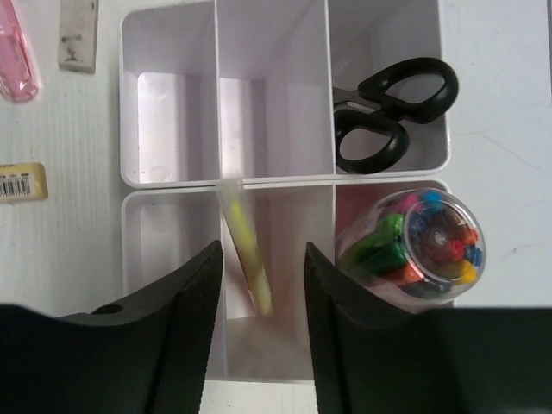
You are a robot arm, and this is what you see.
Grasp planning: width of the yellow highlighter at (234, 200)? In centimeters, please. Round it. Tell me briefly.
Roughly 1 cm.
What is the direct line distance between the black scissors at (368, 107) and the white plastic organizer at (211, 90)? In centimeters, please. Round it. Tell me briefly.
Around 8 cm.
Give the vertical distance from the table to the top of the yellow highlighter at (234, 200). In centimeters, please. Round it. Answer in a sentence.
It reaches 9 cm.
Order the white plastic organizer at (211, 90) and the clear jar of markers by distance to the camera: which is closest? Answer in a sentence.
I'd say the clear jar of markers.
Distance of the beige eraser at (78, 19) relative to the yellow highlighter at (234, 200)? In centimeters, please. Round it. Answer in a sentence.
I get 17 cm.
